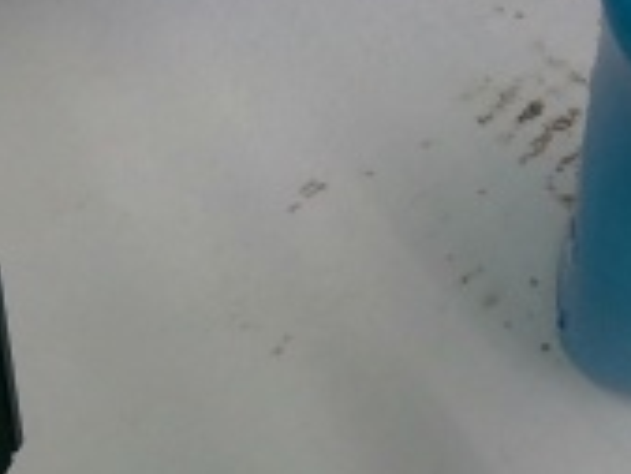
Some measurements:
Question: Give the depth of pixel (69, 181) relative to the camera.
A. 0.315 meters
B. 1.073 meters
C. 0.713 meters
D. 0.474 meters
Answer: A

Question: Give the depth of pixel (520, 54) relative to the camera.
A. 0.706 meters
B. 0.294 meters
C. 0.456 meters
D. 1.094 meters
Answer: B

Question: Give the depth of pixel (110, 154) relative to the camera.
A. 0.681 meters
B. 1.467 meters
C. 0.316 meters
D. 3.160 meters
Answer: C

Question: Give the depth of pixel (300, 352) relative to the camera.
A. 0.259 meters
B. 0.142 meters
C. 0.078 meters
D. 0.472 meters
Answer: A

Question: Give the depth of pixel (158, 322) relative to the camera.
A. 0.180 meters
B. 0.648 meters
C. 0.423 meters
D. 0.276 meters
Answer: D

Question: Give the depth of pixel (136, 274) relative to the camera.
A. 0.288 meters
B. 0.088 meters
C. 0.520 meters
D. 0.159 meters
Answer: A

Question: What's the distance to pixel (610, 378) from the camera position?
A. 0.222 meters
B. 0.119 meters
Answer: A

